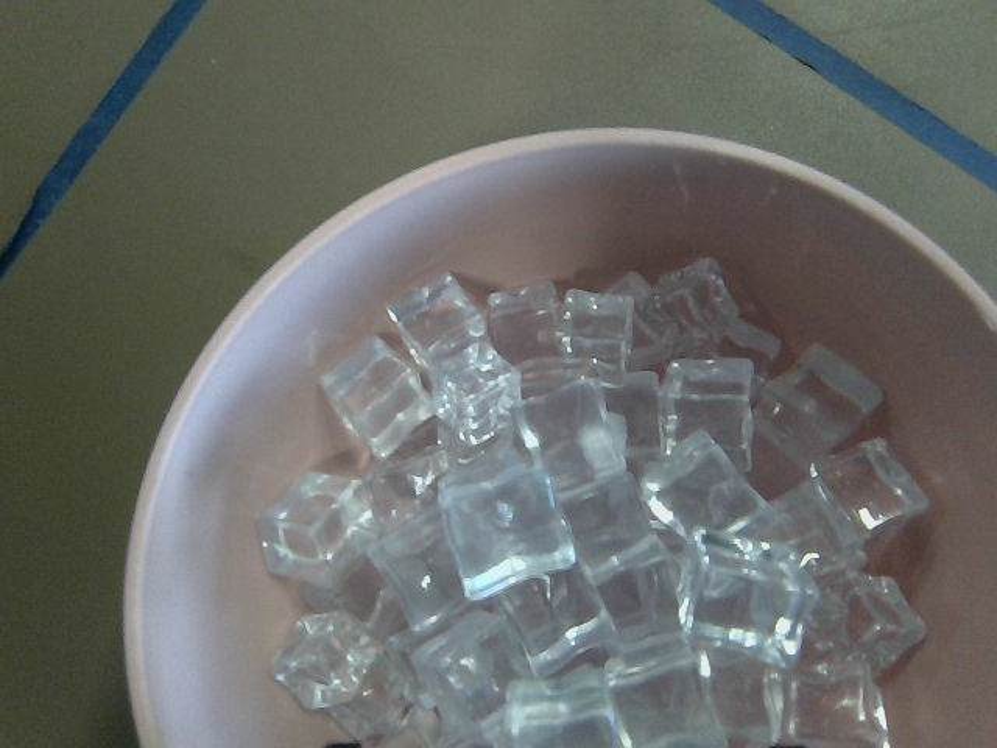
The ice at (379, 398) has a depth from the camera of 198 mm.
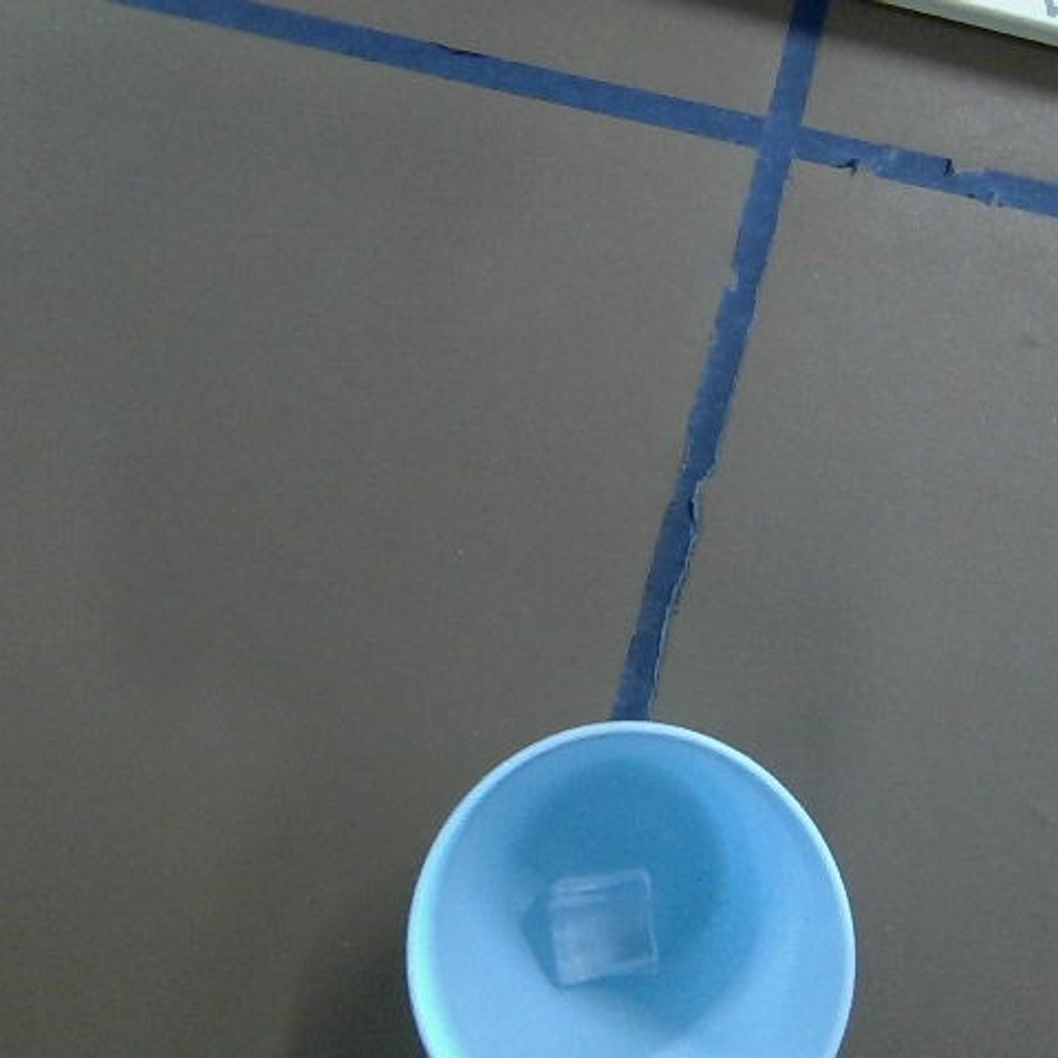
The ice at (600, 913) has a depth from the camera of 244 mm.
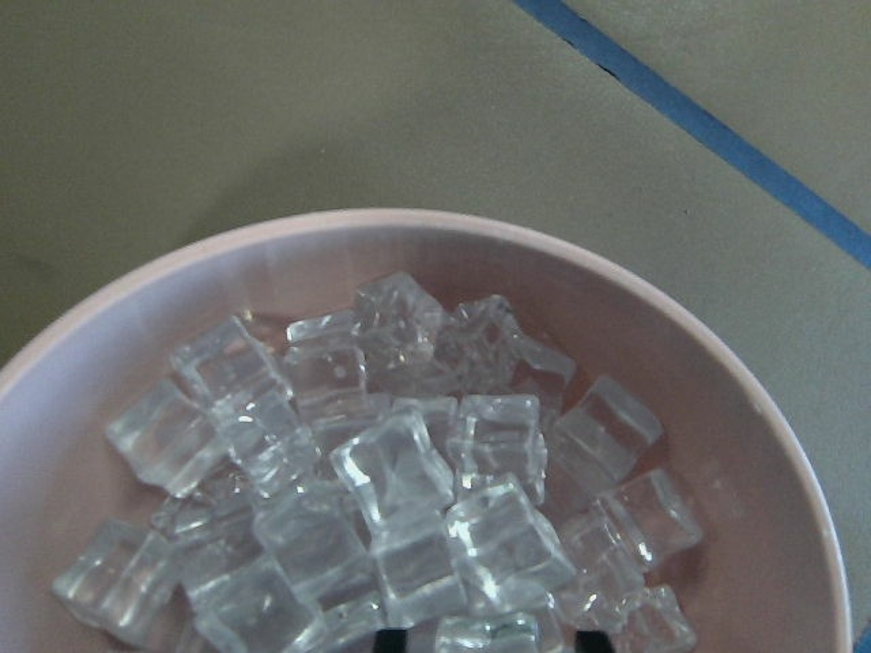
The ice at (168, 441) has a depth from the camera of 168 mm.
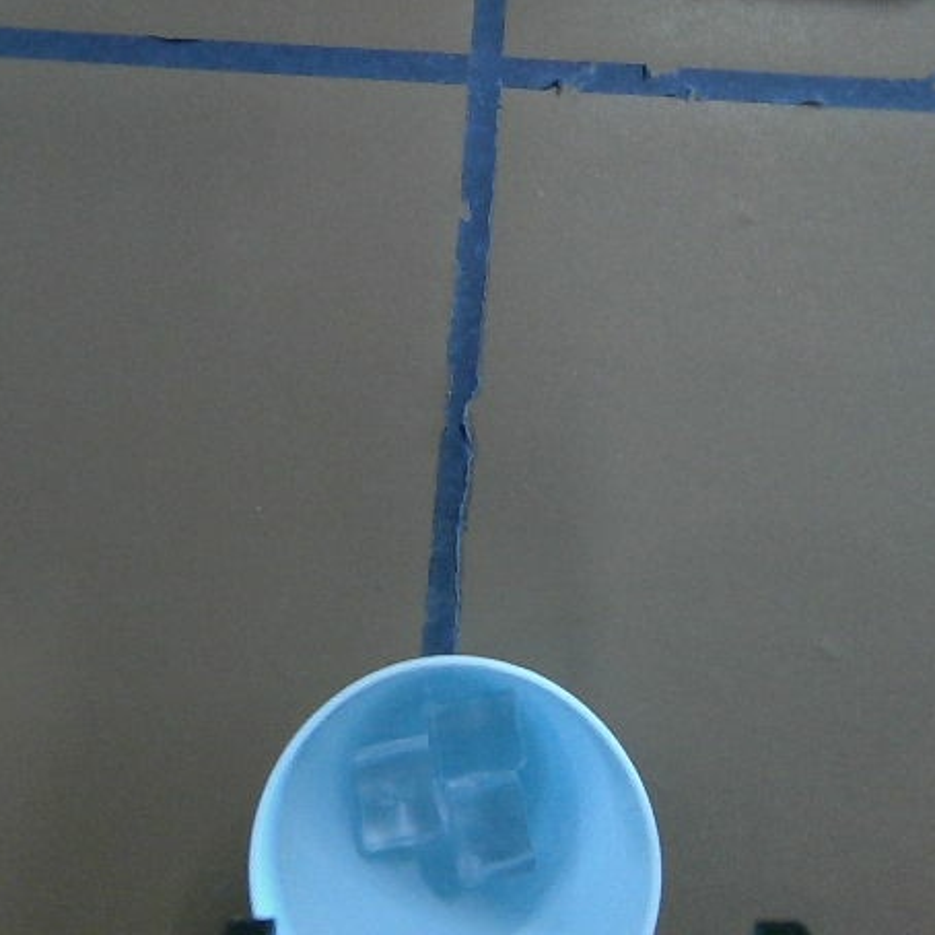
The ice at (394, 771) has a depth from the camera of 249 mm.
